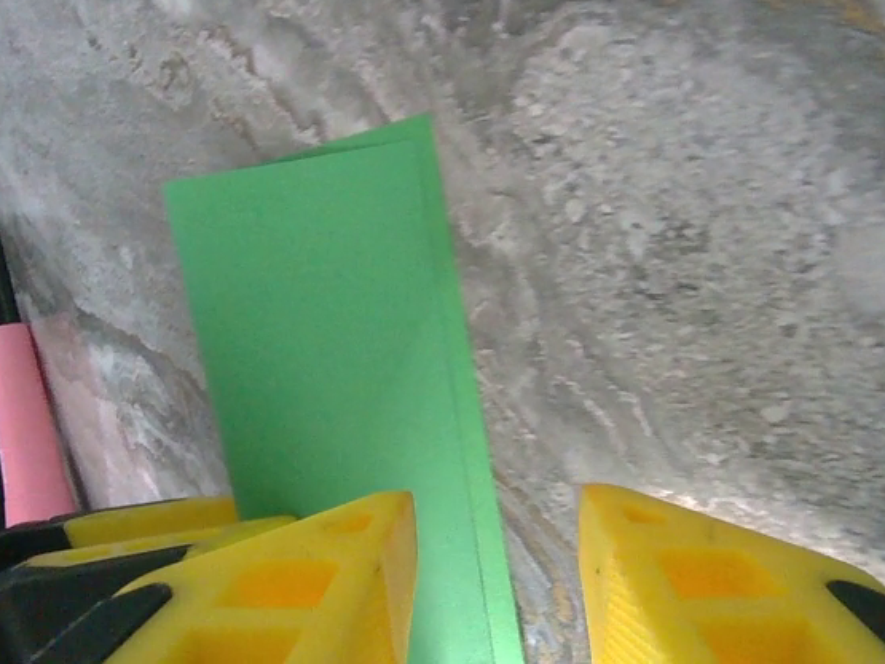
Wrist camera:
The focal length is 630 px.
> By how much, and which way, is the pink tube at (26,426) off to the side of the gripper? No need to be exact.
Left: 28 centimeters.
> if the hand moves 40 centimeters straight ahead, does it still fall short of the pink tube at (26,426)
No.
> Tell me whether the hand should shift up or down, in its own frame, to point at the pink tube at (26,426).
Down.
